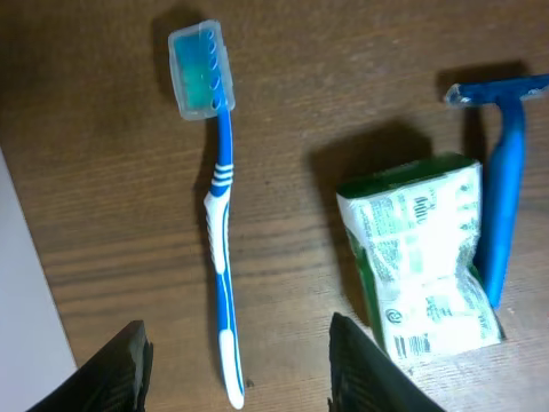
What's the fingertip-to-target distance if the target is the green-and-white soap packet seen at (421, 269) in cm?
10.6 centimeters
Horizontal alignment with the blue razor seen at (500, 195) requires moving which way, left or right?
right
Tell me how far the end effector's fingertips are from the blue toothbrush seen at (221, 218). [cm]
8.1 centimeters
